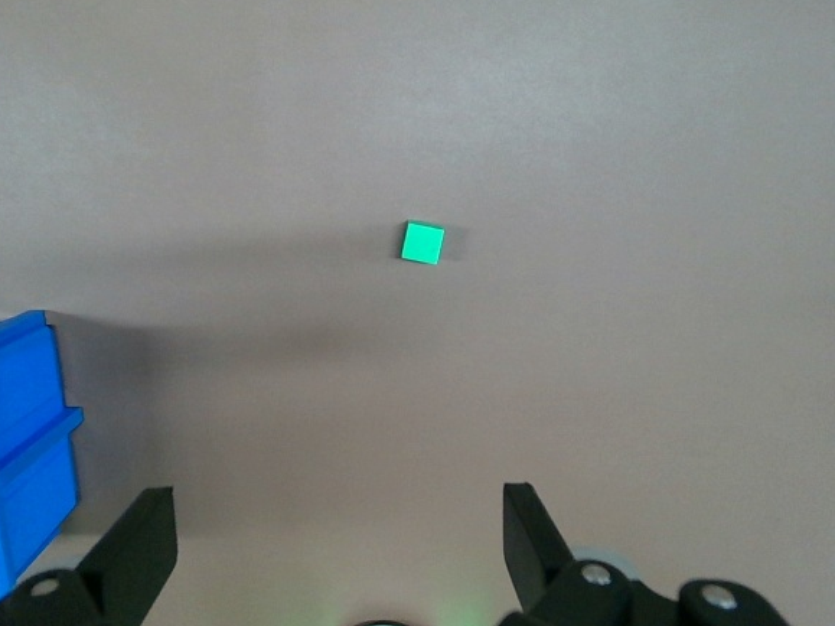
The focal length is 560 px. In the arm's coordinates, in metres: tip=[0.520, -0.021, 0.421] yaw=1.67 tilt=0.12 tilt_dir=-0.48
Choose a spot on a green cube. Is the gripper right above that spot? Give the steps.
Green cube: pixel (423, 243)
Spot straight below the gripper: (390, 259)
Error right in the image ≈ 0.033 m
Error up in the image ≈ 0.021 m
Image right, in the arm's axes = (cos(yaw), sin(yaw)) = (cos(1.67), sin(1.67)) = (-0.099, 0.995)
Image up, in the arm's axes = (-sin(yaw), cos(yaw)) = (-0.995, -0.099)
Move = error right × image right + error up × image up = 0.033 × (-0.099, 0.995) + 0.021 × (-0.995, -0.099) = (-0.024, 0.031) m
Target = tip + move = (0.520, -0.021) + (-0.024, 0.031) = (0.496, 0.010) m
Distance to move = √((-0.024)² + 0.031²) = 0.039 m
Lined up (within 0.02 m)? 0.039 ≥ 0.02, so no
